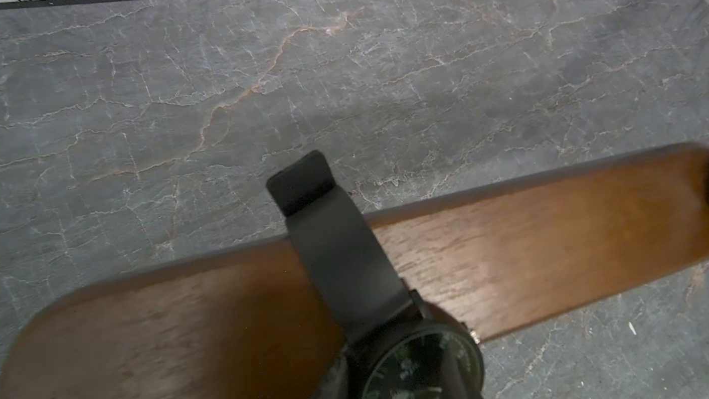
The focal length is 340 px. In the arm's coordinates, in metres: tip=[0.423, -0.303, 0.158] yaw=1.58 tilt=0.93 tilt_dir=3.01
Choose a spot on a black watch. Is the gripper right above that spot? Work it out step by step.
Black watch: at (401, 333)
Going straight down, the gripper lands at: (393, 371)
Error right in the picture ≈ -0.002 m
Error up in the picture ≈ 0.009 m
Picture right, in the arm's axes = (cos(yaw), sin(yaw)) = (cos(1.58), sin(1.58)) = (-0.009, 1.000)
Picture up, in the arm's axes = (-sin(yaw), cos(yaw)) = (-1.000, -0.009)
Move = error right × picture right + error up × picture up = -0.002 × (-0.009, 1.000) + 0.009 × (-1.000, -0.009) = (-0.009, -0.002) m
Target = tip + move = (0.423, -0.303) + (-0.009, -0.002) = (0.414, -0.305) m
Length of the move = √((-0.009)² + (-0.002)²) = 0.009 m
Lined up (within 0.02 m)? 0.009 < 0.02, so yes
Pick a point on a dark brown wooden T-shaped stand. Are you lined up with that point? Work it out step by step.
Dark brown wooden T-shaped stand: at (166, 356)
Going straight down, the gripper lands at: (393, 371)
Error right in the picture ≈ -0.059 m
Error up in the picture ≈ 0.004 m
Picture right, in the arm's axes = (cos(yaw), sin(yaw)) = (cos(1.58), sin(1.58)) = (-0.009, 1.000)
Picture up, in the arm's axes = (-sin(yaw), cos(yaw)) = (-1.000, -0.009)
Move = error right × picture right + error up × picture up = -0.059 × (-0.009, 1.000) + 0.004 × (-1.000, -0.009) = (-0.003, -0.059) m
Target = tip + move = (0.423, -0.303) + (-0.003, -0.059) = (0.420, -0.362) m
Length of the move = √((-0.003)² + (-0.059)²) = 0.059 m
Lined up (within 0.02 m)? 0.059 ≥ 0.02, so no
